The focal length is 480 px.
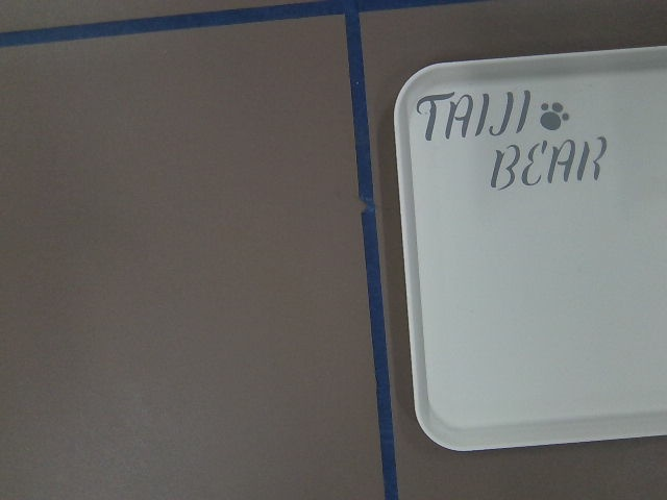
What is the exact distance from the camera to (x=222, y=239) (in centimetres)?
34.2

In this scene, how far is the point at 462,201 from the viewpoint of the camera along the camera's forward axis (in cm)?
33.6

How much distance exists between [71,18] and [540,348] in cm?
39.9

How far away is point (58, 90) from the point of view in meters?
0.34

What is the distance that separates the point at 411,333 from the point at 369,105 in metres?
0.16

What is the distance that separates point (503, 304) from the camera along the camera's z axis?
1.118 feet

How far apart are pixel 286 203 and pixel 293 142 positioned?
4.3cm

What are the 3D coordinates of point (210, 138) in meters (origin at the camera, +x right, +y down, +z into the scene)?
(-0.086, -0.080, 0.337)

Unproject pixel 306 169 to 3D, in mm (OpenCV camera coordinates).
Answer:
(-19, -58, 338)

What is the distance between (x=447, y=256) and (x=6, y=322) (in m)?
0.32

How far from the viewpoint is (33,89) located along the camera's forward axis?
1.101 ft

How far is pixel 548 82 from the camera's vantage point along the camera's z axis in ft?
1.08

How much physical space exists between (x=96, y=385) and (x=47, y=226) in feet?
0.39

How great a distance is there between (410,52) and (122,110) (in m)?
0.20

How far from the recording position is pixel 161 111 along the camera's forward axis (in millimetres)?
336

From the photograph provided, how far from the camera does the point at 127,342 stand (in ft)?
1.14

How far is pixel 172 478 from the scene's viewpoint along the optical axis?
1.163 feet

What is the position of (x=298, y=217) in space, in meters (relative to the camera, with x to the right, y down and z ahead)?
(-0.025, -0.025, 0.340)
